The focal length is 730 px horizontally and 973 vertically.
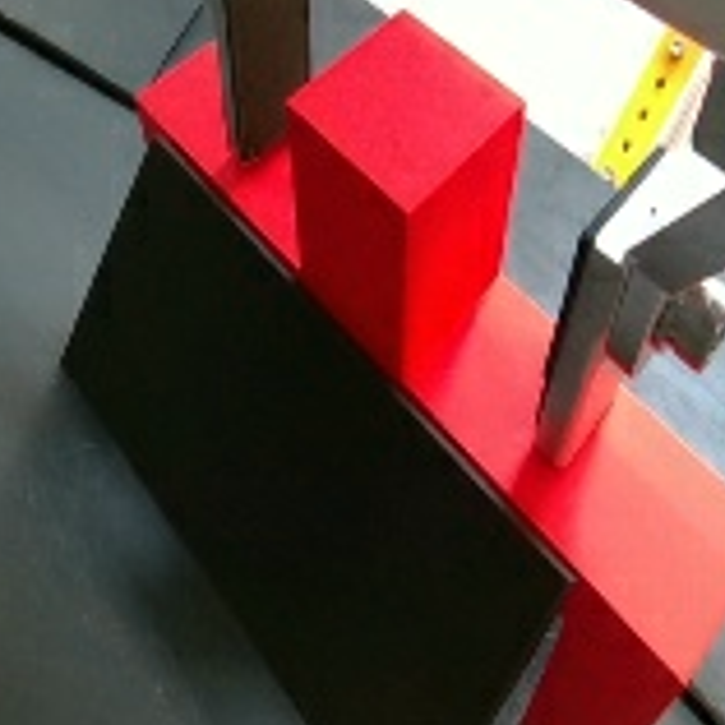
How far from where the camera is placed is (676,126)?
0.568 meters

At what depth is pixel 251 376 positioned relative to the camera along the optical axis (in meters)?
0.150

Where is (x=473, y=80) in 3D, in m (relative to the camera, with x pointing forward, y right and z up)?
(0.129, 0.020, 0.037)

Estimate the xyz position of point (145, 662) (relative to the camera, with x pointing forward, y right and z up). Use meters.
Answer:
(0.121, -0.037, -0.038)

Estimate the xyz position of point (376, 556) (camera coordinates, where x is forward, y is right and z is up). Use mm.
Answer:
(133, 3, -27)

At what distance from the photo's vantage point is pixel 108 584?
0.130 meters

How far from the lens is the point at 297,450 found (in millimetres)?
143

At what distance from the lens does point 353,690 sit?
5.23 inches

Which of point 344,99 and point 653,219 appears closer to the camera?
point 653,219

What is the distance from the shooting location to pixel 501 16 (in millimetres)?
633

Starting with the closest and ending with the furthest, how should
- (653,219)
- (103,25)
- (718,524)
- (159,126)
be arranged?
1. (653,219)
2. (718,524)
3. (159,126)
4. (103,25)

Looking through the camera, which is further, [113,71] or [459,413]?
[113,71]

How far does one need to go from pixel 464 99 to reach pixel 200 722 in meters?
0.092

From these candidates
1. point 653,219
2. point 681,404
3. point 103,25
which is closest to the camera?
point 653,219

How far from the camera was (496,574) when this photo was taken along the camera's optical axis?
4.82 inches

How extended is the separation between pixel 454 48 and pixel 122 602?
9.7cm

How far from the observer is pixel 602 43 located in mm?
590

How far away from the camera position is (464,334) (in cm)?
14.4

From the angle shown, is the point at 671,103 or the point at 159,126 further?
the point at 671,103

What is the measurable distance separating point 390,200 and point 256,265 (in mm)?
44

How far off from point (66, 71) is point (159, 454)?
35.7cm

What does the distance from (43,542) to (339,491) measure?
54 mm

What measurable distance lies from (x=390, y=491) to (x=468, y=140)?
49 millimetres
